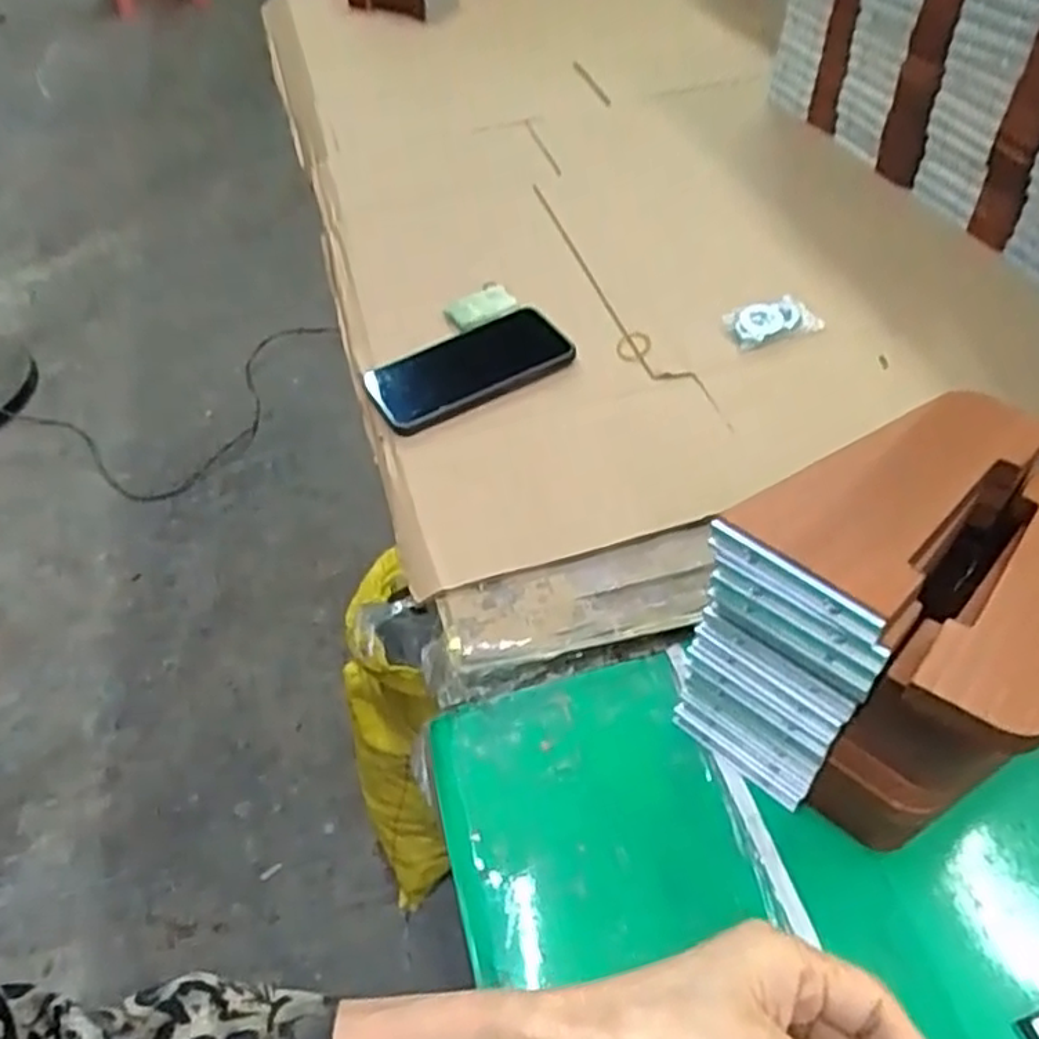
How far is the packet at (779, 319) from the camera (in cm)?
68.9
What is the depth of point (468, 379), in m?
0.662
